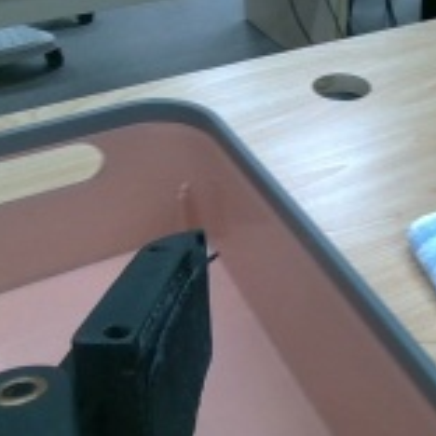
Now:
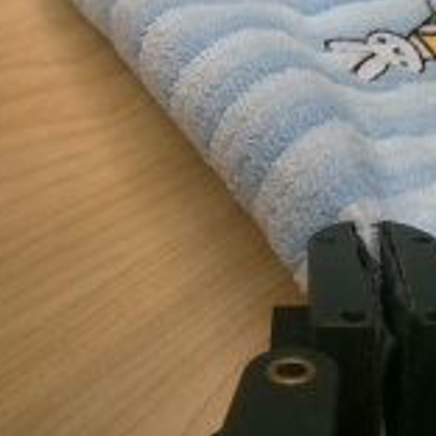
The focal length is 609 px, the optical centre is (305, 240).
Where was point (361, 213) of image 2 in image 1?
out of view
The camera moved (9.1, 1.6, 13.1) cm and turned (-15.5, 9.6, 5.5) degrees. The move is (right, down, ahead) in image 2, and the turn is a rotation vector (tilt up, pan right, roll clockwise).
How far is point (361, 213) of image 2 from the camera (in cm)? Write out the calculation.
Same point in image 1: out of view, so can't triangulate
Depth ≈ 12.4 cm
